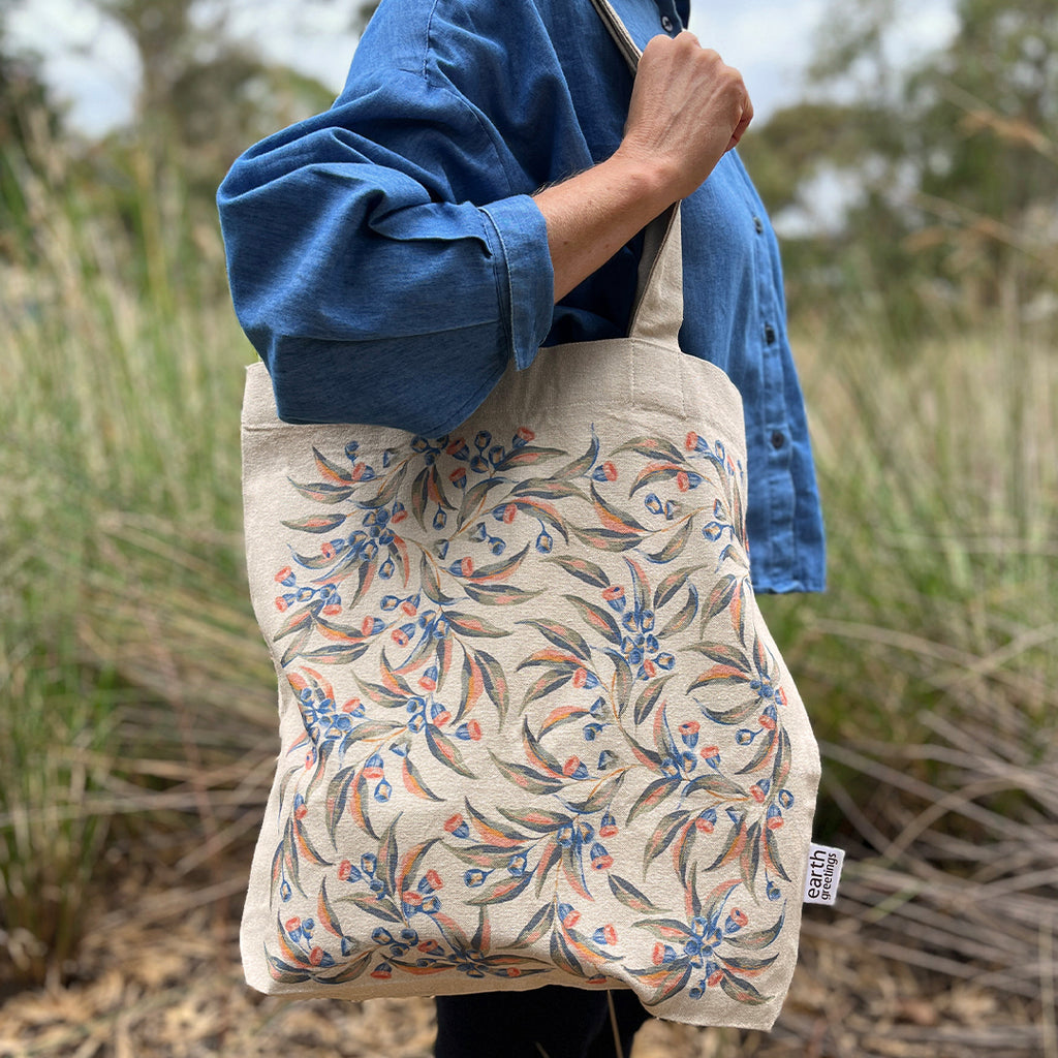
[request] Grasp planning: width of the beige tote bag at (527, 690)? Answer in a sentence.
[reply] The beige tote bag at (527, 690) has a width of 33.3 cm.
